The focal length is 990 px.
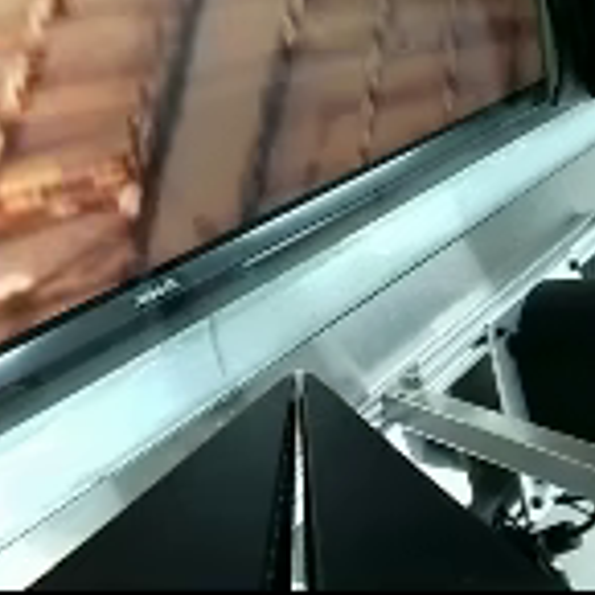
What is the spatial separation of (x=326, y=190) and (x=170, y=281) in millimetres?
132

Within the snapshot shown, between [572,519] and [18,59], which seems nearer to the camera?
[18,59]

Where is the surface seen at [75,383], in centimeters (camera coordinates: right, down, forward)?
(-9.8, 3.8, 43.7)

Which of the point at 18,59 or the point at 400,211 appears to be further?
the point at 400,211

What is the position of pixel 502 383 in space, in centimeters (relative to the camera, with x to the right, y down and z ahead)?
(13.8, 5.8, 66.7)

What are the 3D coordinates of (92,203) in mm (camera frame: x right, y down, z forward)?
(-93, -43, 446)

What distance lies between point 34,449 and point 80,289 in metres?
0.074

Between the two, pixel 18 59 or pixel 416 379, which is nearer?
pixel 18 59

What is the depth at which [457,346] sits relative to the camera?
626mm

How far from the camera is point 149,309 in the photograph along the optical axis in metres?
0.474

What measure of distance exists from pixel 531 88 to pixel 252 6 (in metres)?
0.315

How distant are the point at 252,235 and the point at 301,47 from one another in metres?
0.116

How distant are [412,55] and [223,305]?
0.239 meters

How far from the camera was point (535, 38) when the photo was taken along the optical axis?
2.501ft

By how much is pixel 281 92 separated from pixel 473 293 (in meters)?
0.213

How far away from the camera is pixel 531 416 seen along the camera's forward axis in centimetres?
68.9

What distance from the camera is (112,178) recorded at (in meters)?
0.455

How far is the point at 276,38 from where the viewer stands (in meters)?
0.539

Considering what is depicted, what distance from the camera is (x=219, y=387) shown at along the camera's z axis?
1.634 feet

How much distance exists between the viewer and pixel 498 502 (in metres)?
0.677

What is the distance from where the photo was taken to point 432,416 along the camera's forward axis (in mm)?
537
